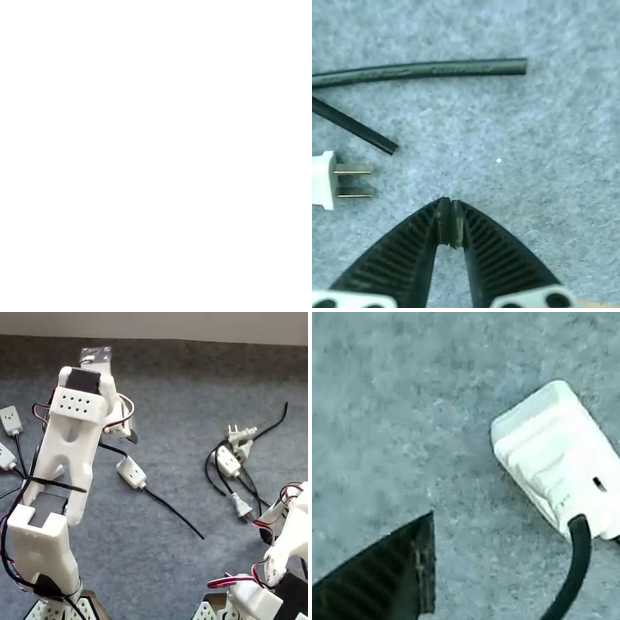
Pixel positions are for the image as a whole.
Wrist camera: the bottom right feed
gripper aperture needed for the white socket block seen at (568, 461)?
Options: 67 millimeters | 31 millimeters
31 millimeters

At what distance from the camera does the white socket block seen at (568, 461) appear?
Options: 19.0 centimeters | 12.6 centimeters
19.0 centimeters

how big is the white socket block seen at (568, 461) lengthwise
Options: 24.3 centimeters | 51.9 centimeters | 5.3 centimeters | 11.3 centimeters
5.3 centimeters

